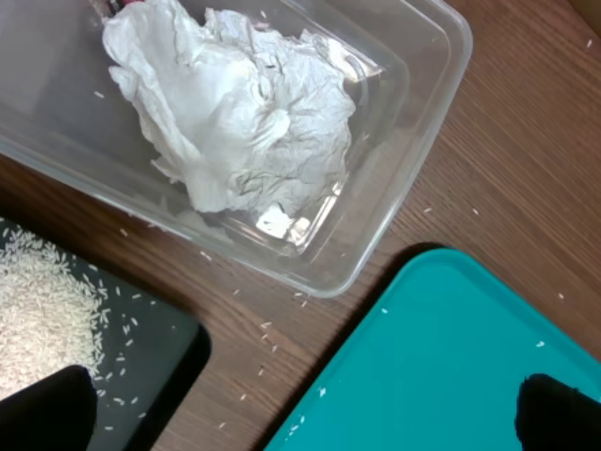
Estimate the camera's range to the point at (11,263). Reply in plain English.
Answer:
It's 0.317 m away.
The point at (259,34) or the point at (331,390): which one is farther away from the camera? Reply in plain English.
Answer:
The farther one is the point at (331,390).
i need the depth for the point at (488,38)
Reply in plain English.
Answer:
Approximately 0.371 m.
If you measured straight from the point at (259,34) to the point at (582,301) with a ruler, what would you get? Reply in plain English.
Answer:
Best guess: 0.388 m.
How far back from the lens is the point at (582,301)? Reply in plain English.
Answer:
Its depth is about 0.426 m.
